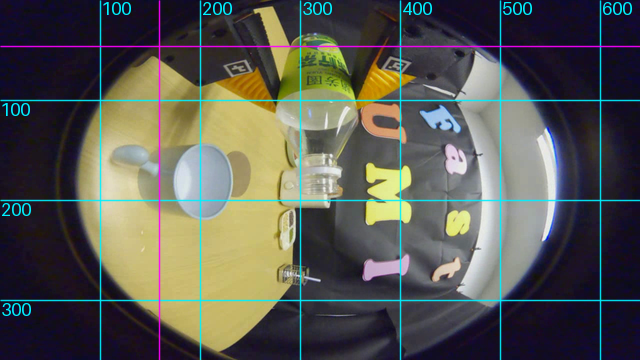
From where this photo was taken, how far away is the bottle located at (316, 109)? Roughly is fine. From where the picture was taken, the bottle located at (316, 109) is about 9 cm away.
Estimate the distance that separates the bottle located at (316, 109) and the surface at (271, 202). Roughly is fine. The estimated distance from the surface at (271, 202) to the bottle located at (316, 109) is 42 cm.
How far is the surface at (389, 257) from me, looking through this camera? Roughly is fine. The distance between the lens and the surface at (389, 257) is 72 cm.
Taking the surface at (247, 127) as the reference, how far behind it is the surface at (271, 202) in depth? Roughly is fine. The surface at (271, 202) sits deeper in the scene than the surface at (247, 127), by 15 cm.
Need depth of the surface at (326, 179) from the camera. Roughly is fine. The surface at (326, 179) lies at roughly 11 cm from the camera.
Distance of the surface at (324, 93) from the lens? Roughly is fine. The distance between the lens and the surface at (324, 93) is 9 cm.
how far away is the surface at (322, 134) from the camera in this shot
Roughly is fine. The image puts the surface at (322, 134) at a depth of 10 cm.
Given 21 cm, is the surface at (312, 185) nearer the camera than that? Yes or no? Yes
